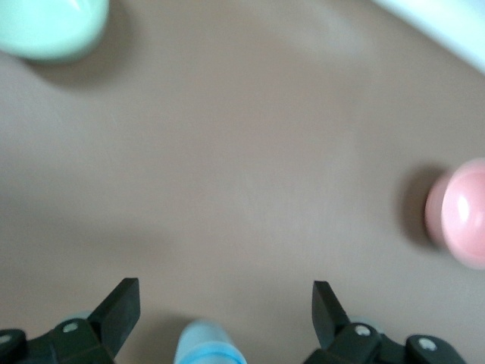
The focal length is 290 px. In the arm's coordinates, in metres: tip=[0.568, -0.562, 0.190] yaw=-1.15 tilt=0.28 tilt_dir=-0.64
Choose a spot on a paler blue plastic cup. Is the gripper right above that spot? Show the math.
Paler blue plastic cup: at (205, 345)
Where the gripper would land: (197, 245)
Error right in the picture ≈ -0.001 m
Error up in the picture ≈ -0.083 m
Picture right, in the arm's axes = (cos(yaw), sin(yaw)) = (cos(-1.15), sin(-1.15)) = (0.408, -0.913)
Picture up, in the arm's axes = (-sin(yaw), cos(yaw)) = (0.913, 0.408)
Move = error right × picture right + error up × picture up = -0.001 × (0.408, -0.913) + (-0.083) × (0.913, 0.408) = (-0.076, -0.033) m
Target = tip + move = (0.568, -0.562) + (-0.076, -0.033) = (0.492, -0.595) m
Distance to move = √((-0.076)² + (-0.033)²) = 0.083 m
Lined up (within 0.02 m)? 0.083 ≥ 0.02, so no
